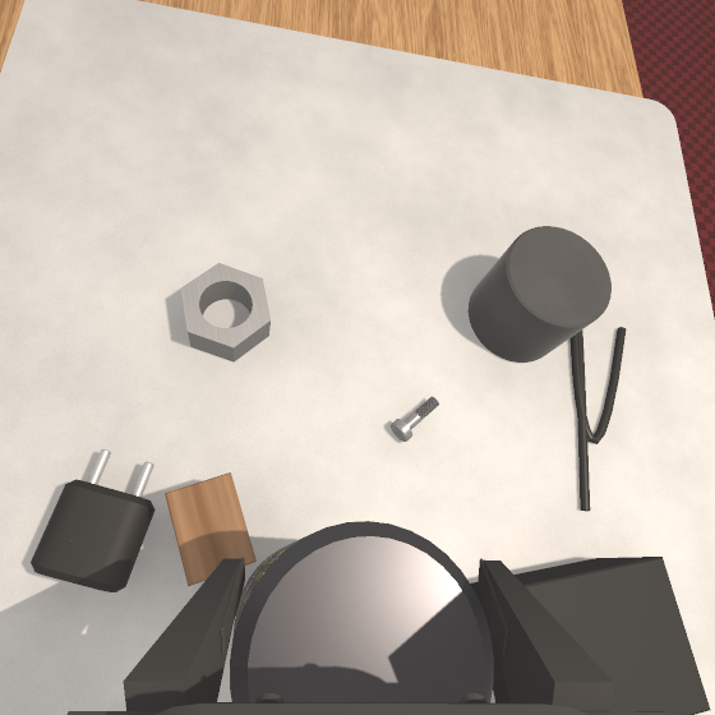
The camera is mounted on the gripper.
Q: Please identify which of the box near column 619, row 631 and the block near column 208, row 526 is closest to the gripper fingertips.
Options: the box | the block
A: the block
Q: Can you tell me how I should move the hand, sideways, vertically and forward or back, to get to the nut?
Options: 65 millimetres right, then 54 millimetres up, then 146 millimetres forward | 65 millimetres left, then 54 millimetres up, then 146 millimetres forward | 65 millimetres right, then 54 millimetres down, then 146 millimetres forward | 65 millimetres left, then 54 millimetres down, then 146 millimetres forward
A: 65 millimetres left, then 54 millimetres up, then 146 millimetres forward
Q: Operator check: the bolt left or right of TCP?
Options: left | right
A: right
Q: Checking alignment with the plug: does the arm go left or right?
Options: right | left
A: left
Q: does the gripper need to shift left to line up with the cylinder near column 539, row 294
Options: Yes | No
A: No
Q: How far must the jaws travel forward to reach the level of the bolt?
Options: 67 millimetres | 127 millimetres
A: 127 millimetres
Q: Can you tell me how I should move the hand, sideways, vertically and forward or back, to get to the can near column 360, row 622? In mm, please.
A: 1 millimetre left, then 2 millimetres down, then 18 millimetres back.
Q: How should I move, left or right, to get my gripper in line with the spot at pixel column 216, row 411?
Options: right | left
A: left
